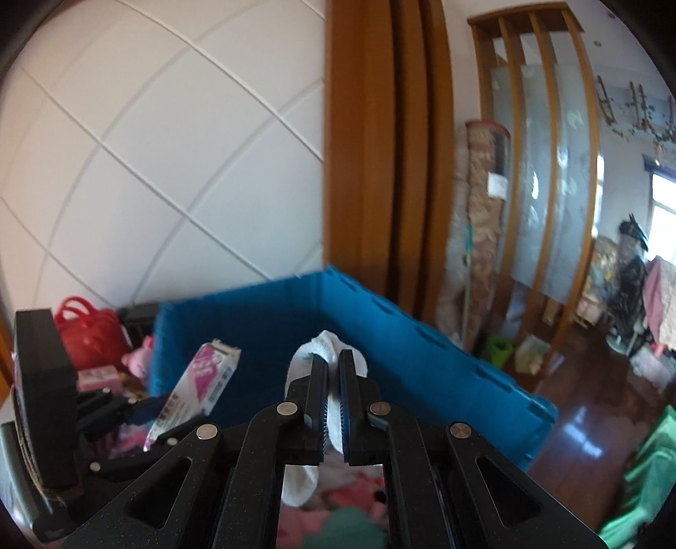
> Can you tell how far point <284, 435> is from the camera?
67 mm
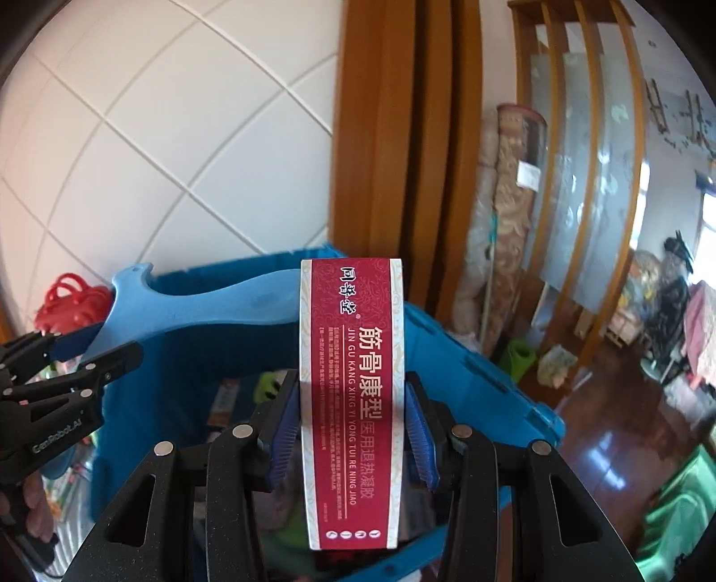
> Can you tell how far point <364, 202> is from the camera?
738 mm
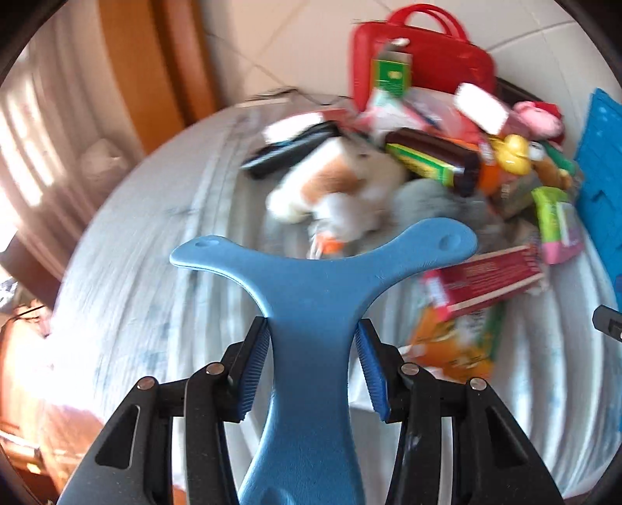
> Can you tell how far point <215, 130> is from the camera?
484 mm
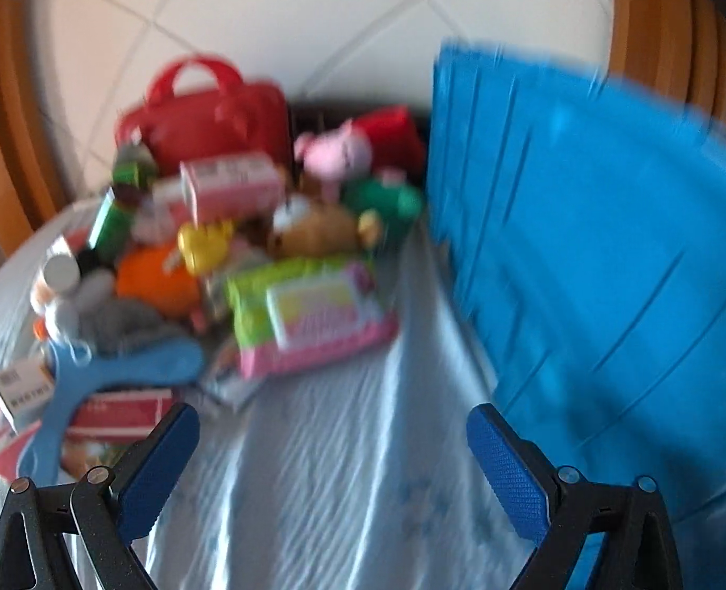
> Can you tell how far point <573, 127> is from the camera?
111 mm
